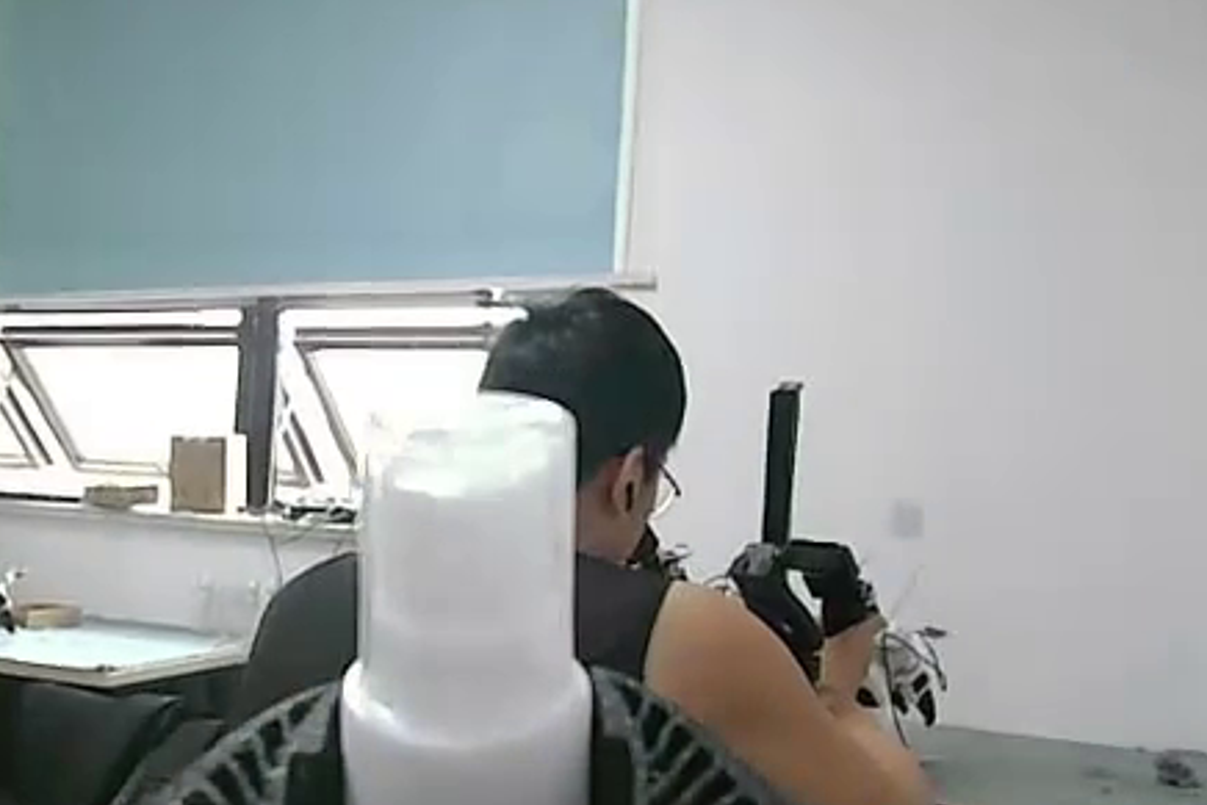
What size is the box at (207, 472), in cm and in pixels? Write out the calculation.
True span ≈ 16.4 cm
Edges: (207, 438), (207, 513)
Apparent span = 513 - 438 = 75 px
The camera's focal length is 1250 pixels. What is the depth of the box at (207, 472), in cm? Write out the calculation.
Distance from the camera = focal length · true span / apparent span = 1250 · 16.4 / 75 = 273.3 cm
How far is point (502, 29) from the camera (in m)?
2.36
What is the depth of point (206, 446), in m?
2.75
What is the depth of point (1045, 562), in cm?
187.5
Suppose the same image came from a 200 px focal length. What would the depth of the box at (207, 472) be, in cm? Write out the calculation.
Distance from the camera = focal length · true span / apparent span = 200 · 16.4 / 75 = 43.7 cm
